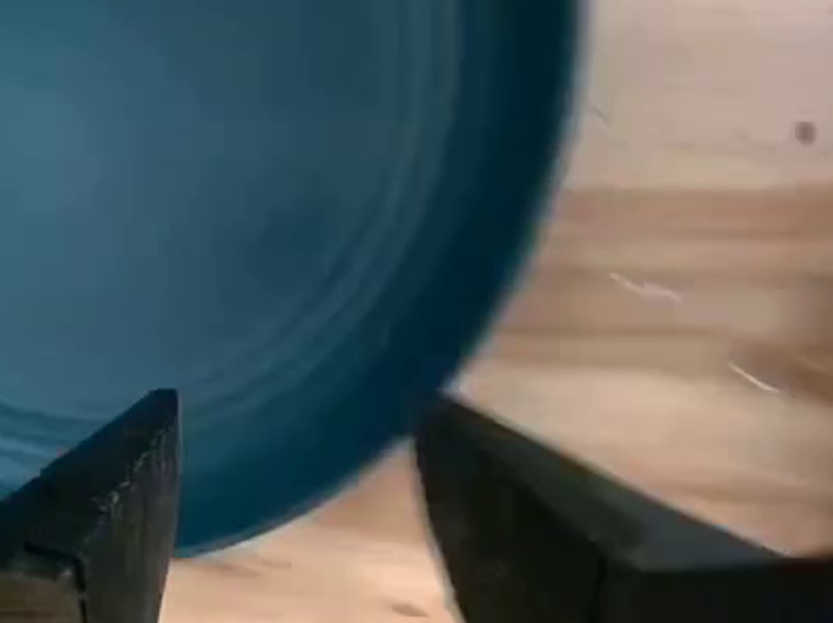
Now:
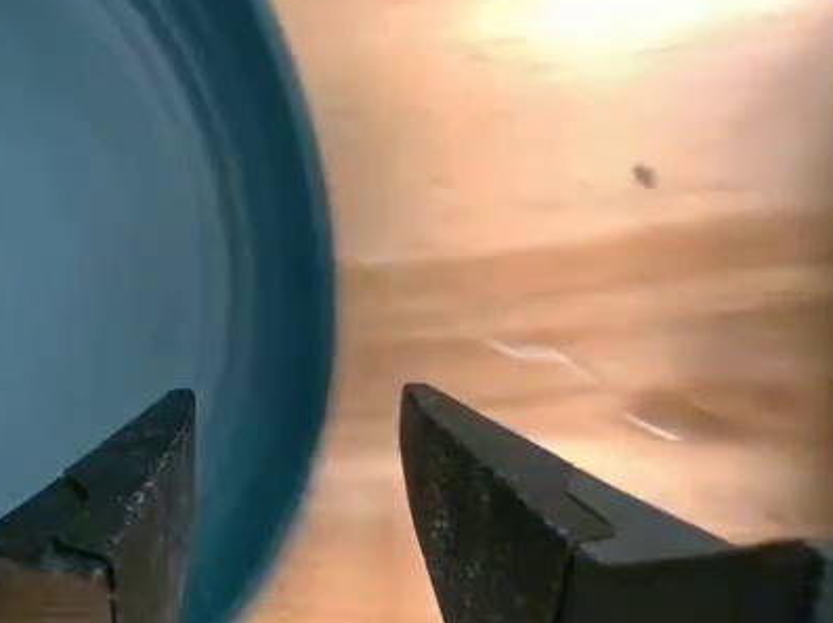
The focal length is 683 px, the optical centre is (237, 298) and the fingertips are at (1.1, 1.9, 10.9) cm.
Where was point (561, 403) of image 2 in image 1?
[667, 342]
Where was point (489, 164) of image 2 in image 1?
[653, 101]
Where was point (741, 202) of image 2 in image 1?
out of view
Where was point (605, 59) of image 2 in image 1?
[797, 10]
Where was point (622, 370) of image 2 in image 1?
[734, 319]
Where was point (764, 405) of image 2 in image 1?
out of view
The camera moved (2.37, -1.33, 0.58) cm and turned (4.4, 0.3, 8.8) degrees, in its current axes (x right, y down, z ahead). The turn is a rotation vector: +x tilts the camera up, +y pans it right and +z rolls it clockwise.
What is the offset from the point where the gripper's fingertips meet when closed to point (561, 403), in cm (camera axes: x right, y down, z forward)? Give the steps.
In image 1: (667, 342)
Lens distortion: small
With the camera's turn undone = (667, 342) rotated by (-4.4, -0.3, -8.8) degrees = (670, 328)
Parallax in x = 670 − 561 = 109 px
Pixels from centre = 670 − 237 = 433 px
Depth = (focal length × move right − pixels from centre × move ahead) ÷ parallax = (683 × 2.37 − 433 × 0.58) ÷ 109 = (1618.71 − 251.14) ÷ 109 = 1367.57 ÷ 109 = 12.5 cm
Right of the camera = (x − centre x) × depth ÷ focal length = (561 − 237) × 12.5 ÷ 683 = 5.9 cm
Down from the camera = (y − centre y) × depth ÷ focal length = (403 − 298) × 12.5 ÷ 683 = 1.9 cm
From the fingertips = (right, down, depth) − fingertips = (5.9, 1.9, 12.5) − (1.1, 1.9, 10.9) = (4.8, 0.0, 1.6) cm
Between the fingers? no
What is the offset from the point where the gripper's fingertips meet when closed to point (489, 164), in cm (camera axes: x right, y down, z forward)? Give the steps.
In image 1: (653, 101)
Lens distortion: small
With the camera's turn undone = (653, 101) rotated by (-4.4, -0.3, -8.8) degrees = (609, 98)
Parallax in x = 609 − 489 = 120 px
Pixels from centre = 609 − 237 = 372 px
Depth = (focal length × move right − pixels from centre × move ahead) ÷ parallax = (683 × 2.37 − 372 × 0.58) ÷ 120 = (1618.71 − 215.76) ÷ 120 = 1402.95 ÷ 120 = 11.7 cm
Right of the camera = (x − centre x) × depth ÷ focal length = (489 − 237) × 11.7 ÷ 683 = 4.3 cm
Down from the camera = (y − centre y) × depth ÷ focal length = (164 − 298) × 11.7 ÷ 683 = -2.3 cm
From the fingertips = (right, down, depth) − fingertips = (4.3, -2.3, 11.7) − (1.1, 1.9, 10.9) = (3.2, -4.2, 0.8) cm
Between the fingers? no
